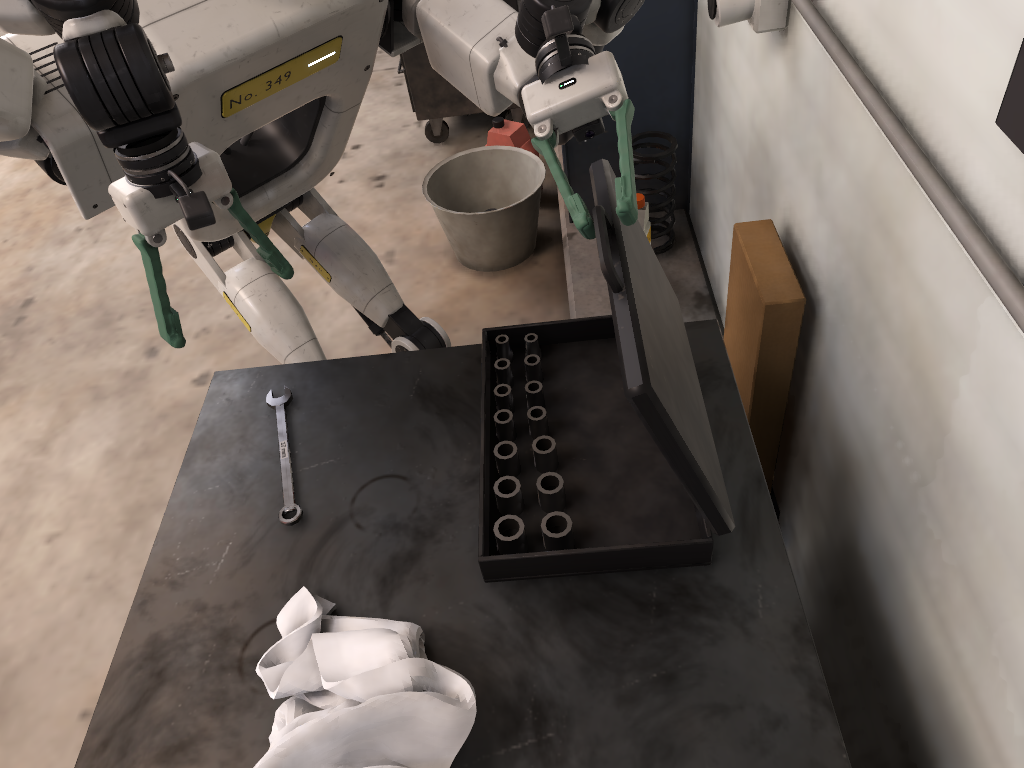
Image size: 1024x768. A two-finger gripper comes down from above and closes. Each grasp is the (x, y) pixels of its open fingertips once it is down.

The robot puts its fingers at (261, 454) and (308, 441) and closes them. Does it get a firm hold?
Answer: Yes

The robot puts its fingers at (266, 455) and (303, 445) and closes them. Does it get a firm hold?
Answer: Yes

